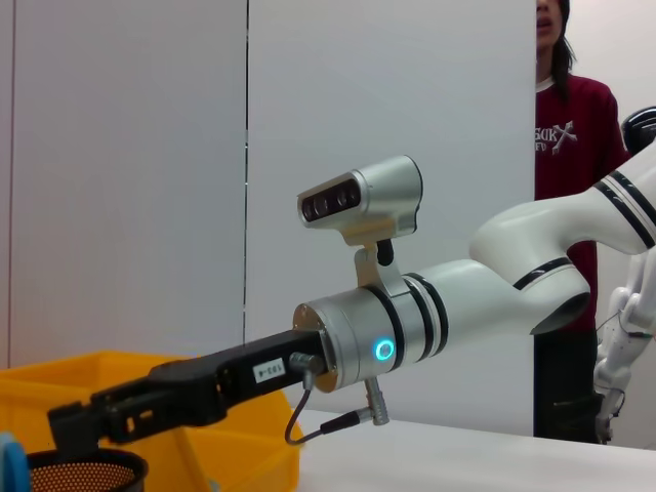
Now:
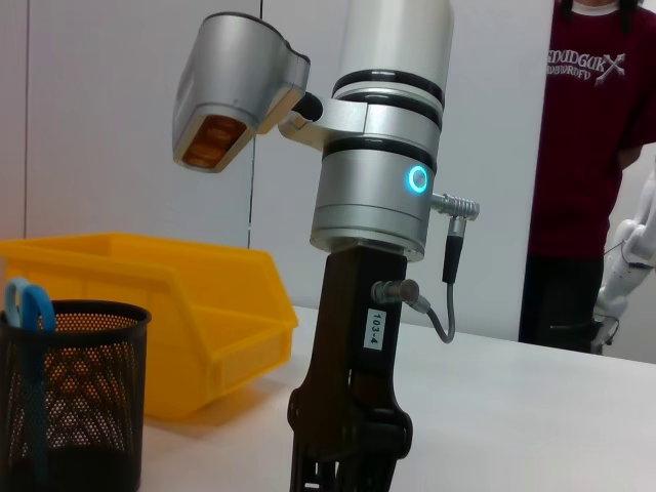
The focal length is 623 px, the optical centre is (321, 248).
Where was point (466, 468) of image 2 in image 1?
out of view
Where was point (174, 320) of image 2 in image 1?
[171, 459]
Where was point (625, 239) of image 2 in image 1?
[621, 308]
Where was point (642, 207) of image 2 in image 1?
[633, 273]
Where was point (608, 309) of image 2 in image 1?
[612, 381]
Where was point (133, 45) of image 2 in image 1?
[120, 157]
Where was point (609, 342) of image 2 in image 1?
[616, 415]
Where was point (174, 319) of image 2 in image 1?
[171, 458]
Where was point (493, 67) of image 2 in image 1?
[480, 155]
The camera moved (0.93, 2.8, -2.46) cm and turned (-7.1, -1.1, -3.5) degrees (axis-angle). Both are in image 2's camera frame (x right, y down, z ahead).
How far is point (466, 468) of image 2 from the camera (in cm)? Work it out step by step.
In image 1: out of view, so can't triangulate
Depth: about 43.4 cm
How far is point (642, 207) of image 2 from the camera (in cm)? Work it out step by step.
In image 1: (633, 273)
Lens distortion: small
With the camera's turn undone = (633, 273) rotated by (7.1, 1.1, 3.5) degrees = (649, 215)
Parallax in y = 215 - 207 = 8 px, too small to triangulate
Depth: about 201.7 cm
